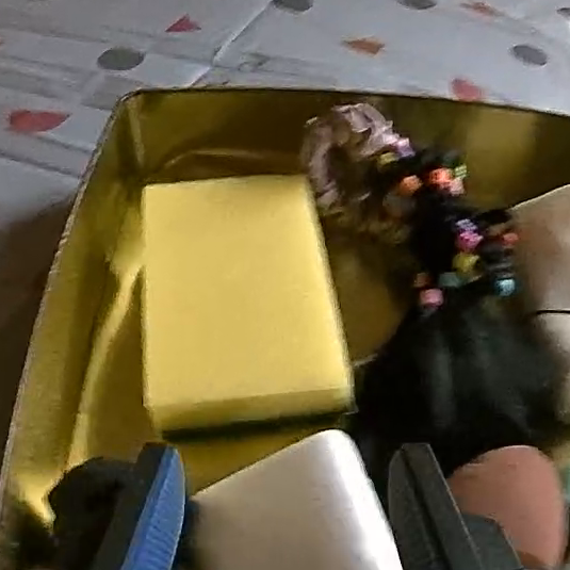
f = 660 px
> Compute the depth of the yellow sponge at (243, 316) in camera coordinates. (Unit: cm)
23.3
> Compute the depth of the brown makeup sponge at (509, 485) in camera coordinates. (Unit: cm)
18.7
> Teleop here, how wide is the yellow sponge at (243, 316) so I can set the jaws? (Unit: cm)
6.9
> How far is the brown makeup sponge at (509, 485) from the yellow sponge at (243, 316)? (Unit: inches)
4.2
